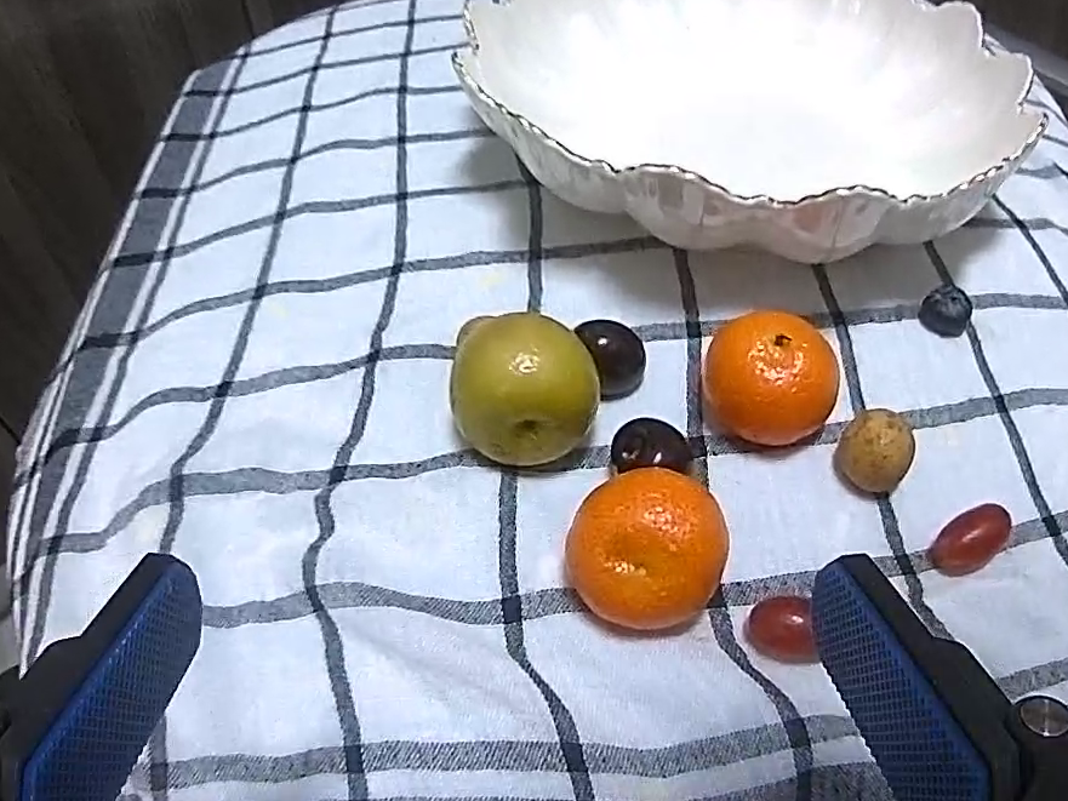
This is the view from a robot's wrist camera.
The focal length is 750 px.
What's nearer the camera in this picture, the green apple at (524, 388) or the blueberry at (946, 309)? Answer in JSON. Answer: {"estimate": "green apple"}
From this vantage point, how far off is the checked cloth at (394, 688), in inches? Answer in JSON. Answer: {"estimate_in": 7.7}
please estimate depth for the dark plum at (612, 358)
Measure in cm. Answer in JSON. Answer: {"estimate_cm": 25.3}
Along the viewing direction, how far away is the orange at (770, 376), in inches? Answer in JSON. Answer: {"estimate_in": 8.8}
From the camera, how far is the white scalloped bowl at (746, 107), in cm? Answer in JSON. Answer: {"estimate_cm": 37.8}
